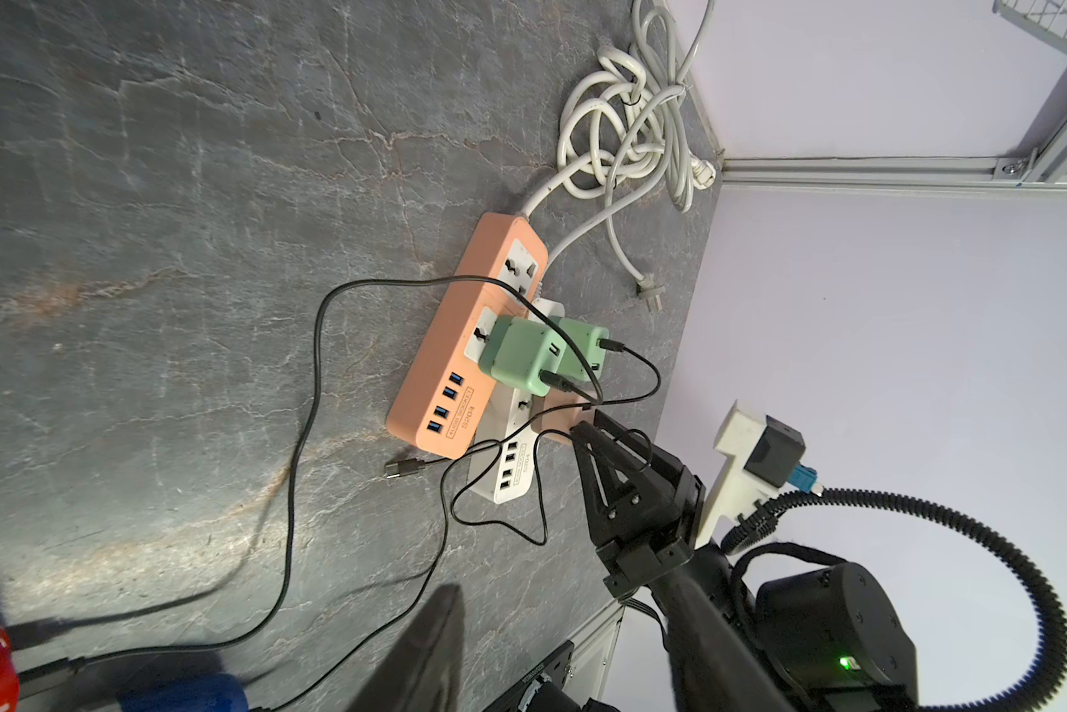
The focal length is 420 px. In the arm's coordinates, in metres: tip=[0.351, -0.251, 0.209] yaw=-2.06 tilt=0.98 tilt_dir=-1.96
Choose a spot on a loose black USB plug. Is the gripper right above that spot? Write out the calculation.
Loose black USB plug: pixel (404, 468)
Where the gripper would land: (215, 395)
Error right in the image: about 0.088 m
Error up in the image: about -0.088 m
Image right, in the arm's axes = (cos(yaw), sin(yaw)) = (cos(-2.06), sin(-2.06)) = (-0.470, -0.883)
Image up, in the arm's axes = (-sin(yaw), cos(yaw)) = (0.883, -0.470)
Move = error right * image right + error up * image up = 0.088 * (-0.470, -0.883) + (-0.088) * (0.883, -0.470) = (-0.119, -0.036) m
Target = tip + move = (0.351, -0.251) + (-0.119, -0.036) = (0.232, -0.287) m
Distance to move = sqrt((-0.119)^2 + (-0.036)^2) = 0.124 m
Lined up (within 0.02 m)? 0.124 >= 0.02, so no
